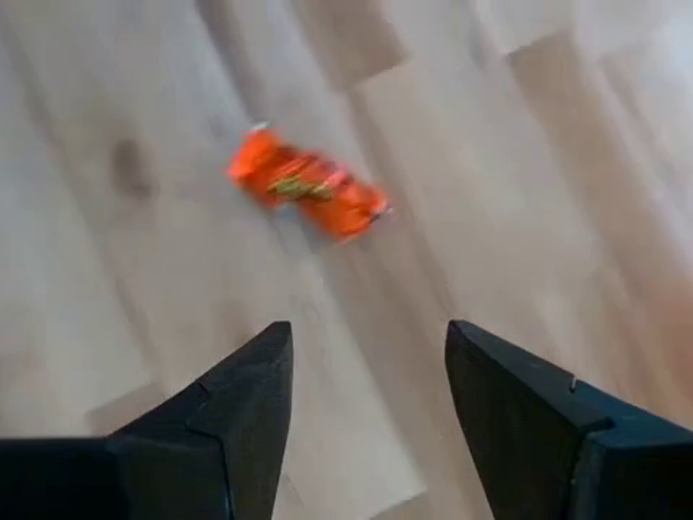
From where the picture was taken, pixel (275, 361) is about 8.3 cm away.
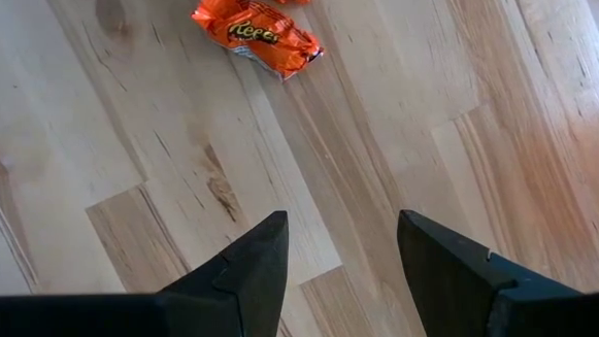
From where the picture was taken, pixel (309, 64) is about 21.2 cm away.
